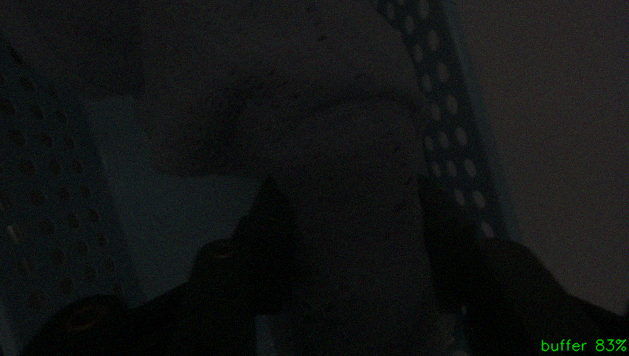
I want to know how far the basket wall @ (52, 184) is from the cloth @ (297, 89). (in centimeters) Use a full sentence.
As the crow flies, the basket wall @ (52, 184) to the cloth @ (297, 89) is 15.6 cm.
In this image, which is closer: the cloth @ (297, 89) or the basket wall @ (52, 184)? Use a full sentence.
Comparing the cloth @ (297, 89) and the basket wall @ (52, 184), the smaller distance from the camera belongs to the cloth.
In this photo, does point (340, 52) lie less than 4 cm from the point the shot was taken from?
no
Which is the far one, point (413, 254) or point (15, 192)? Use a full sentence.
Of point (413, 254) and point (15, 192), the one with the larger depth is point (15, 192).
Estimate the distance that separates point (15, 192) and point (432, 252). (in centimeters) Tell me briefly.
Point (15, 192) and point (432, 252) sit about 17.4 cm from each other.
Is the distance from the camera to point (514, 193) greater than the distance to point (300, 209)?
yes
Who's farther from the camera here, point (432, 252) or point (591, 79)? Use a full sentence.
Between point (591, 79) and point (432, 252), the one that lies farther from the camera is point (591, 79).
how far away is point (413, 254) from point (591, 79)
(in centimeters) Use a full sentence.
The direct distance between point (591, 79) and point (413, 254) works out to 23.6 cm.
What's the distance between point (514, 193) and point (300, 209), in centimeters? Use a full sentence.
In the real scene, point (514, 193) and point (300, 209) are separated by 19.9 cm, point to point.
